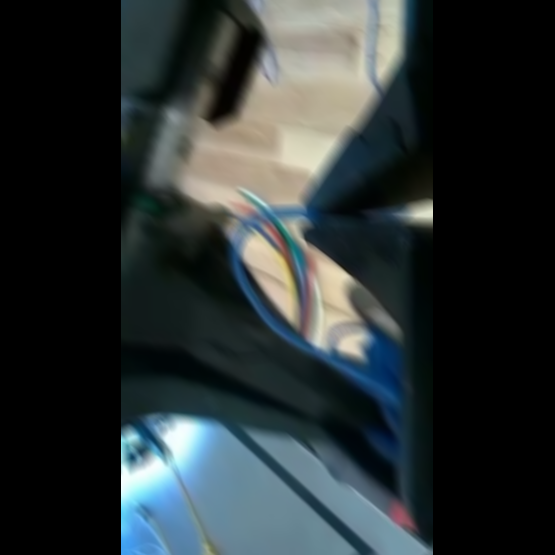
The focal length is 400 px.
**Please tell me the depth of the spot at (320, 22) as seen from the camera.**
14.7 inches

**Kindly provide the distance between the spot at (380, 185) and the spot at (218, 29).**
2.5 inches

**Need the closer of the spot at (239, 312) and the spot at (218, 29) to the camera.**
the spot at (218, 29)

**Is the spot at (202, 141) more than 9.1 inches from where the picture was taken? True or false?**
true

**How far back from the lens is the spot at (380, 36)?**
13.3 inches

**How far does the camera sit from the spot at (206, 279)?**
4.9 inches

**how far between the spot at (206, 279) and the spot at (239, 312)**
0.6 inches

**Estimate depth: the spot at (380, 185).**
2.8 inches

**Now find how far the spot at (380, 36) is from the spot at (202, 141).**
10.9 inches

